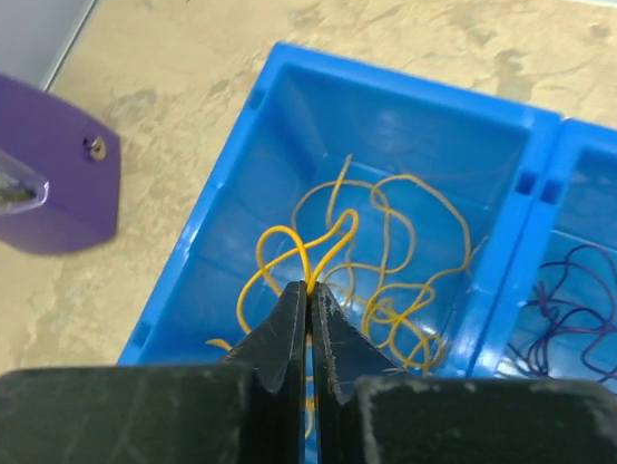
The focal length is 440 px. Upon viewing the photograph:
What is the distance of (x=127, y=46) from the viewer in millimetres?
418

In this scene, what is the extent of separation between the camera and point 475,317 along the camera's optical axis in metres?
0.183

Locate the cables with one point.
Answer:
(389, 250)

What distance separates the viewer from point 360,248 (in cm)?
31.3

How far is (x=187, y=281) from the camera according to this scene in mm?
227

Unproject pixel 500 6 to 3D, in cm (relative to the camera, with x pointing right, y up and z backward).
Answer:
(15.1, 17.7, -34.2)

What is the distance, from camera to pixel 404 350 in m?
0.288

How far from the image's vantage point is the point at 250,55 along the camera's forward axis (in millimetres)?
383

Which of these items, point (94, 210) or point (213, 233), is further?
point (94, 210)

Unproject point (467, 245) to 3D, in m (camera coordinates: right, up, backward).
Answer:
(0.107, -0.009, -0.293)

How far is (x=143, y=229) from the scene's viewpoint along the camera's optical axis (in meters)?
0.362

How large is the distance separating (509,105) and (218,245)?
0.163 m

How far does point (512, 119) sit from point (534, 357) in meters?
0.154

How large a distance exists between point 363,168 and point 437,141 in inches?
3.45

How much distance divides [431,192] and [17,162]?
27.9 cm

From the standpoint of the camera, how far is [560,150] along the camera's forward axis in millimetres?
193

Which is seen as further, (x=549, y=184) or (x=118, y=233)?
(x=118, y=233)

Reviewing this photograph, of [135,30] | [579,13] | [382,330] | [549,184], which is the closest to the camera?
[549,184]
